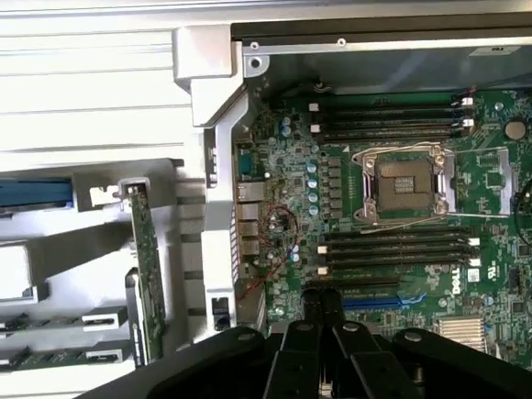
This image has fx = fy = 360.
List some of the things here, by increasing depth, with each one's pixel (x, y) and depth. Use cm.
blue plastic part: [13, 192]; 26.4 cm
green circuit board: [150, 299]; 31.6 cm
blue plastic part: [244, 160]; 35.4 cm
blue plastic part: [392, 302]; 35.6 cm
silver metal heatsink: [469, 331]; 35.9 cm
green circuit board: [25, 359]; 36.1 cm

